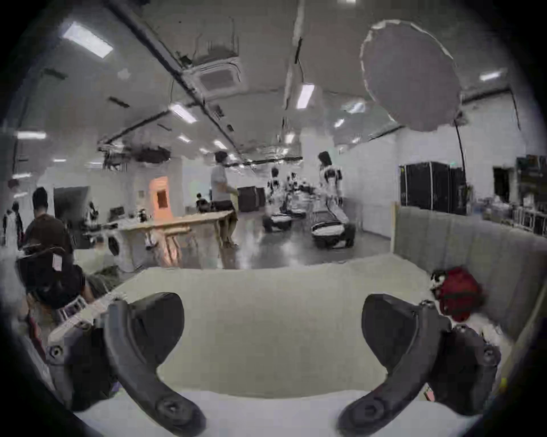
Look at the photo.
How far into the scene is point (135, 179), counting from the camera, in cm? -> 550.3
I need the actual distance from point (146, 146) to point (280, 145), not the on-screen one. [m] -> 6.637
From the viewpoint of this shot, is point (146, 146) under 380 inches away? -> Yes
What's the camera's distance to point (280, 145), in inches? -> 328.0
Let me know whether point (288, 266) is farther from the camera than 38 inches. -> Yes
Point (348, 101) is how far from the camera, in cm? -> 551.8
